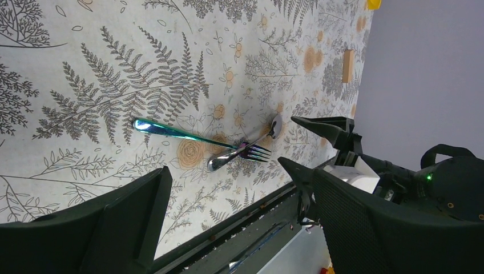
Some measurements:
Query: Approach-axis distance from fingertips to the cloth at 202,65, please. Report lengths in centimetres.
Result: 14.1cm
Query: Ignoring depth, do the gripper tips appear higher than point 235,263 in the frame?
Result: Yes
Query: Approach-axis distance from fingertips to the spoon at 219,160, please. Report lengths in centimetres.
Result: 9.5cm
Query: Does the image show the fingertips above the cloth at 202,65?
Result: No
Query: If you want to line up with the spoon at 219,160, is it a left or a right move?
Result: Left
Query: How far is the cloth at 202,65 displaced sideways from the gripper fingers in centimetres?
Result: 4.1cm to the left
